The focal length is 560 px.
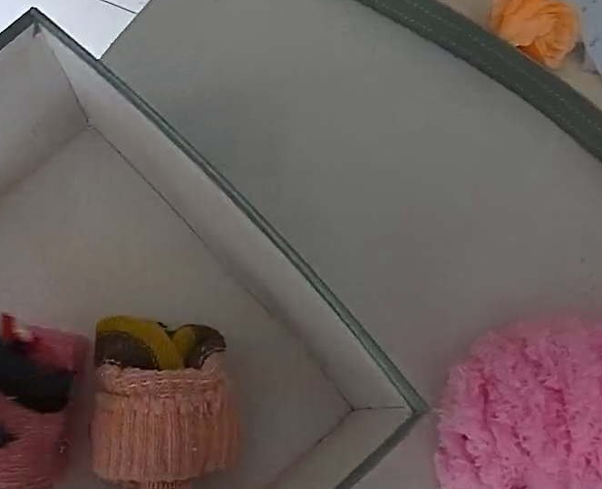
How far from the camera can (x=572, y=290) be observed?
280 millimetres

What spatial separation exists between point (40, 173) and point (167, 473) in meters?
0.168

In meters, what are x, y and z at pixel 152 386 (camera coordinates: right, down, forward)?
(-0.054, 0.051, 0.194)

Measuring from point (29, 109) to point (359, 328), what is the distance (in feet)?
0.566

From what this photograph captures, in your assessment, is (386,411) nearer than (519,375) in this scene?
Yes

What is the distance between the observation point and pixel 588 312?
0.911 feet

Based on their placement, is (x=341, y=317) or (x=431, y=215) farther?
(x=431, y=215)

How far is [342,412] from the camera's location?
0.247m

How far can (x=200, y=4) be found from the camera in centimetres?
31.1

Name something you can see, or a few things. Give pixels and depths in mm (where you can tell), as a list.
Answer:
- table [356, 86]: 302 mm
- grey box [228, 221]
- pink fluffy ball [565, 413]: 198 mm

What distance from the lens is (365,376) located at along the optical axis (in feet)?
0.602

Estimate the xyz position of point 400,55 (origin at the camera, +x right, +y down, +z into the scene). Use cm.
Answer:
(6.2, -11.1, 31.3)

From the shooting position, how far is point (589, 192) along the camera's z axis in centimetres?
30.0

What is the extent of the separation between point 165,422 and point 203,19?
230 mm

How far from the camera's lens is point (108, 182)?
266mm

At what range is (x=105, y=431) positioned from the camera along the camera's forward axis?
19.5 cm

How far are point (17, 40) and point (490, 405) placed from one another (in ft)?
0.774

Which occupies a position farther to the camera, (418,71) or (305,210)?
(418,71)
